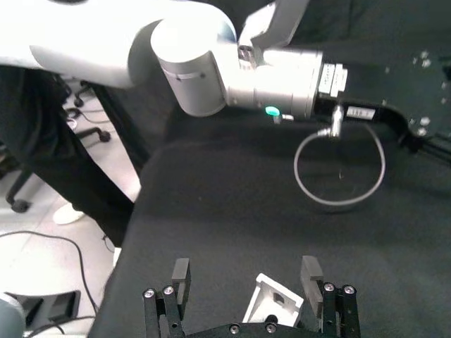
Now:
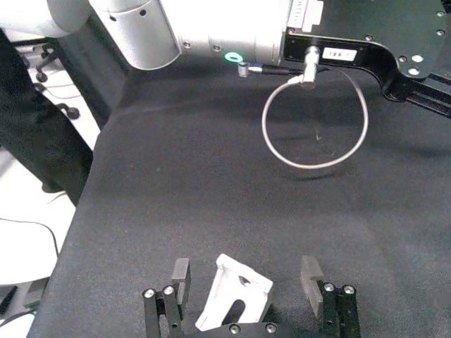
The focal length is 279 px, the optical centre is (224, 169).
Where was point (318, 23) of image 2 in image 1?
[343, 90]
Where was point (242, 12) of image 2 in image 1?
[282, 79]
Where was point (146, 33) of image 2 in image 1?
[203, 90]
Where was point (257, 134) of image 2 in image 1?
[286, 172]
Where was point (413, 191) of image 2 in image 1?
[427, 229]
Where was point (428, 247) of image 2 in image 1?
[441, 280]
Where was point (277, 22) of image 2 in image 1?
[310, 88]
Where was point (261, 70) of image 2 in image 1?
[292, 118]
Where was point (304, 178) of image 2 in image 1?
[328, 212]
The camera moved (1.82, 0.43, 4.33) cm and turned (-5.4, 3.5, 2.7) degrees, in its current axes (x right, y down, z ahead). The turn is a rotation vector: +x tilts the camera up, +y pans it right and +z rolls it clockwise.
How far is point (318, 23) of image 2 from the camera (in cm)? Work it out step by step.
In image 1: (343, 90)
Lens distortion: small
Corrected for the turn = (343, 90) rotated by (5.4, -3.5, -2.7) degrees = (322, 58)
Parallax in y = 58 − 23 = 35 px
Pixels from centre = 58 − 169 = -111 px
Depth = (focal length × move down − pixels from centre × move ahead) ÷ parallax = (279 × 0.43 − (-111) × 4.33) ÷ 35 = (119.97 − (-480.63)) ÷ 35 = 600.6 ÷ 35 = 17.2 cm
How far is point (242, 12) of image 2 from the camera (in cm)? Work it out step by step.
In image 1: (282, 79)
Lens distortion: small
Corrected for the turn = (282, 79) rotated by (5.4, -3.5, -2.7) degrees = (261, 48)
Parallax in y = 48 − 12 = 36 px
Pixels from centre = 48 − 169 = -121 px
Depth = (focal length × move down − pixels from centre × move ahead) ÷ parallax = (279 × 0.43 − (-121) × 4.33) ÷ 36 = (119.97 − (-523.93)) ÷ 36 = 643.9 ÷ 36 = 17.9 cm
